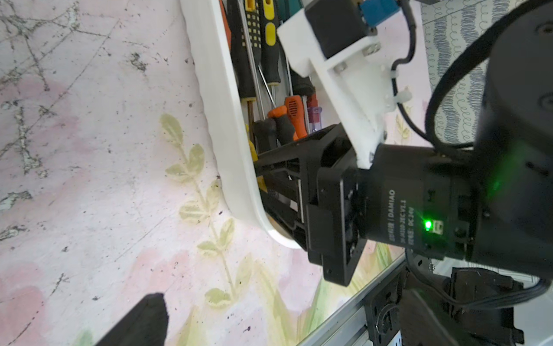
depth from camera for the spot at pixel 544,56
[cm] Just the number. 8.3
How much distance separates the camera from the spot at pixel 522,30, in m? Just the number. 0.089
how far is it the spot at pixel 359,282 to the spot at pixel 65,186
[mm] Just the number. 341
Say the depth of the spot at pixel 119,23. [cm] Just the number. 20.4
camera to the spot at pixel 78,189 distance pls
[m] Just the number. 0.191
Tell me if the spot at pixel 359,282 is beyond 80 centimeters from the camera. no
